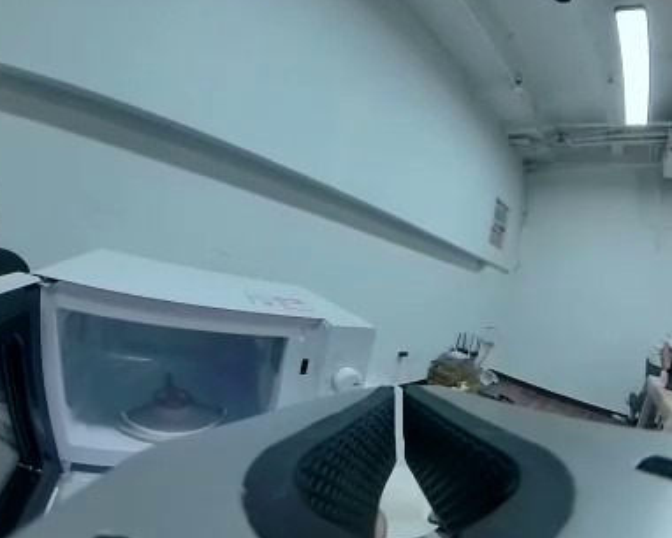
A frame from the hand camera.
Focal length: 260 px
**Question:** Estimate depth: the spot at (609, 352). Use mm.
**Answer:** It's 1894 millimetres away.

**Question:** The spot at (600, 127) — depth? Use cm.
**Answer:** It's 174.4 centimetres away.

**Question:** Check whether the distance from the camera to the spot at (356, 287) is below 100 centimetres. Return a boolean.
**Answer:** false

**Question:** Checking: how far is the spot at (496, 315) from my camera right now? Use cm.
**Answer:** Around 309.0 centimetres.

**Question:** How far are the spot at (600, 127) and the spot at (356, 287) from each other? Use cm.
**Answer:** Somewhere around 313.2 centimetres.

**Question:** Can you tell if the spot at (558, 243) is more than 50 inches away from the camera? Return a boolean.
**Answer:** true

